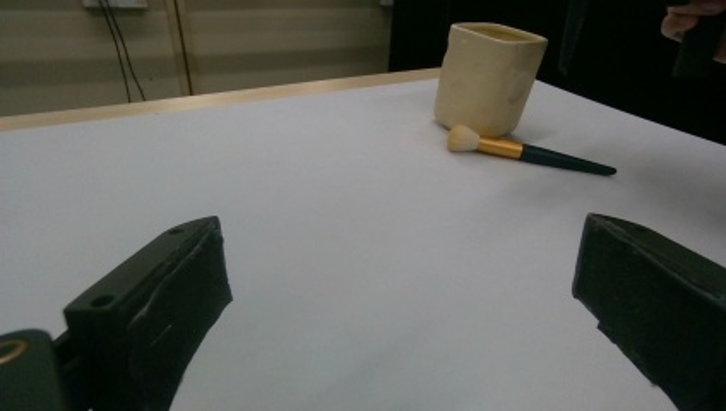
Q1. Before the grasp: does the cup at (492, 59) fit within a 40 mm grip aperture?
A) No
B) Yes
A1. A)

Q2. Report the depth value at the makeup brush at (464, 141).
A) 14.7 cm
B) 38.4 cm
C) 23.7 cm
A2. B)

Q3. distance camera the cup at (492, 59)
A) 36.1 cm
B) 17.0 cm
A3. A)

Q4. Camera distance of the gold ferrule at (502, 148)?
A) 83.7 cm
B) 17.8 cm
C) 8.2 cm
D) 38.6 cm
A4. D)

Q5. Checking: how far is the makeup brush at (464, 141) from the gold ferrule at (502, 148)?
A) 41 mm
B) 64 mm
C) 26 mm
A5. A)

